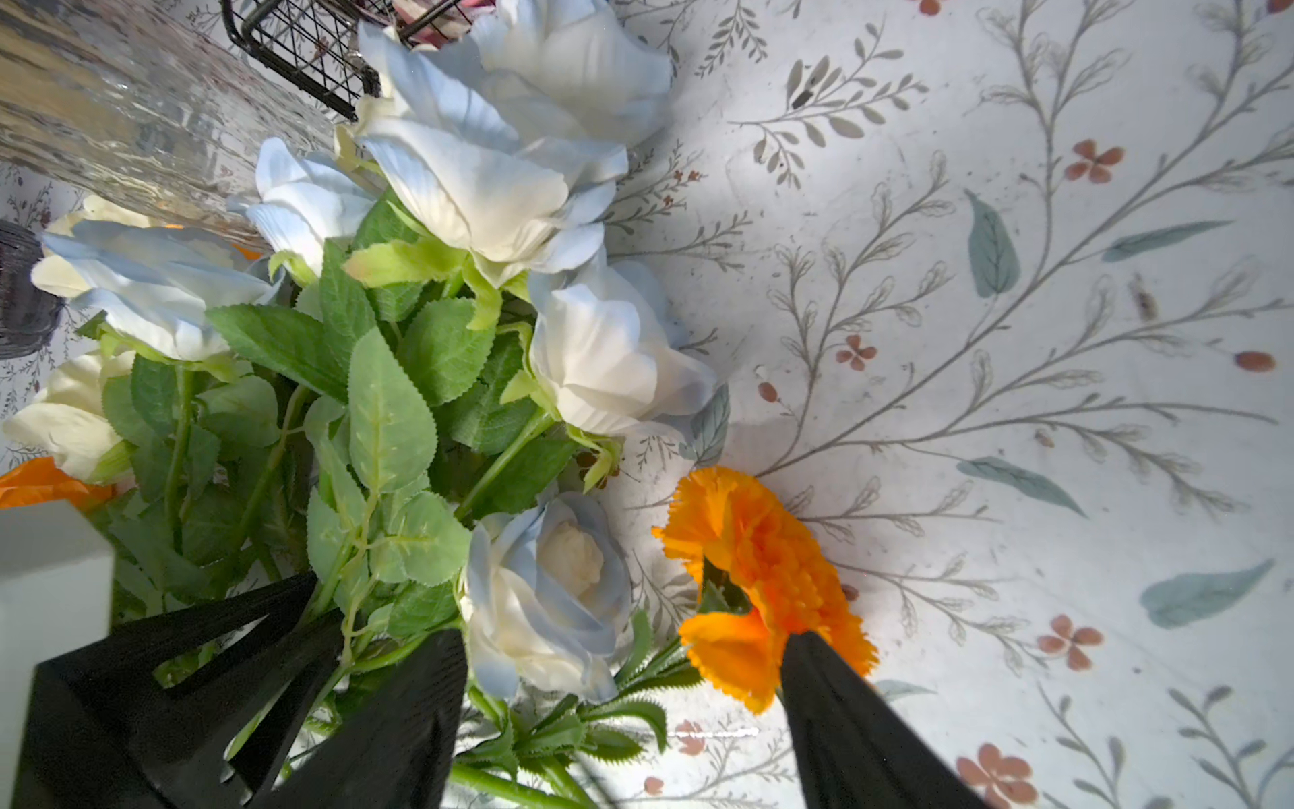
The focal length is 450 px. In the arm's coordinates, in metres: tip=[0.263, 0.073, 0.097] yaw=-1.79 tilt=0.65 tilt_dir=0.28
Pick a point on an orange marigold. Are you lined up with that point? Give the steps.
Orange marigold: pixel (763, 561)
Going straight down, the gripper lands at: (695, 572)
Gap right in the image ≈ 0.025 m
Gap up in the image ≈ 0.010 m
Image right, in the arm's axes = (cos(yaw), sin(yaw)) = (cos(-1.79), sin(-1.79)) = (-0.217, -0.976)
Image up, in the arm's axes = (-sin(yaw), cos(yaw)) = (0.976, -0.217)
Move = gap right * image right + gap up * image up = 0.025 * (-0.217, -0.976) + 0.010 * (0.976, -0.217) = (0.004, -0.027) m
Target = tip + move = (0.263, 0.073) + (0.004, -0.027) = (0.267, 0.046) m
Length of the move = sqrt(0.004^2 + (-0.027)^2) = 0.027 m
Lined up (within 0.02 m)? 0.027 >= 0.02, so no
